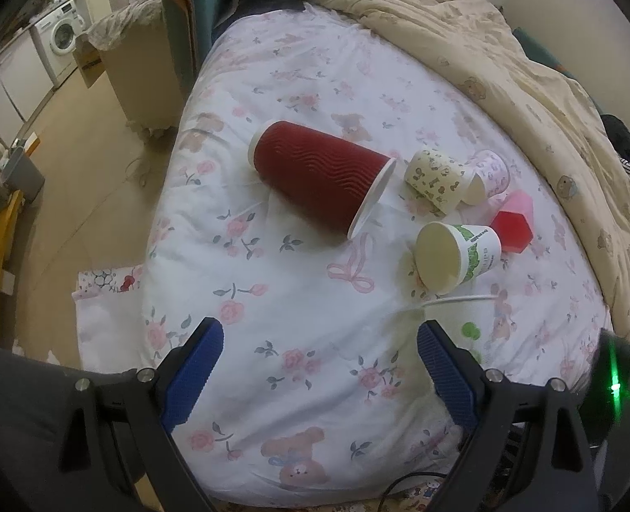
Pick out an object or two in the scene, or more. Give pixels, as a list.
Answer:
- beige quilt (526, 88)

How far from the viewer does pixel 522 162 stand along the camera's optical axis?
355mm

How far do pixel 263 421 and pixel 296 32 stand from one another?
25.47 inches

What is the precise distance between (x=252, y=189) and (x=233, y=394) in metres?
0.190

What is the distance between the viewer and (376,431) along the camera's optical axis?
179 millimetres

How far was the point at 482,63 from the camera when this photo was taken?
36.5cm

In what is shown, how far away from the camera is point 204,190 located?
23.2 cm

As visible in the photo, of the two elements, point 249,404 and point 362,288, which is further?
point 362,288

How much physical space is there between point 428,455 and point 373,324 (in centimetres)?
15.1

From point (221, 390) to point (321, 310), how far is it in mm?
108

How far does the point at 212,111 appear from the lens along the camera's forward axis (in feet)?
0.872

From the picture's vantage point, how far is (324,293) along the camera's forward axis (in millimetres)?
225

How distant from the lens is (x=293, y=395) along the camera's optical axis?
0.603 feet

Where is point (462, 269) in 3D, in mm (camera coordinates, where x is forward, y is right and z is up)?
(200, 131, -13)

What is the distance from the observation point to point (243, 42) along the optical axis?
335 millimetres

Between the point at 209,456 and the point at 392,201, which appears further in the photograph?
the point at 392,201

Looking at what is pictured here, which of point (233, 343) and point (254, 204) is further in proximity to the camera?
point (254, 204)

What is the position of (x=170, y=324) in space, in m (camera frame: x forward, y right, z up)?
(0.177, -0.115, -0.055)
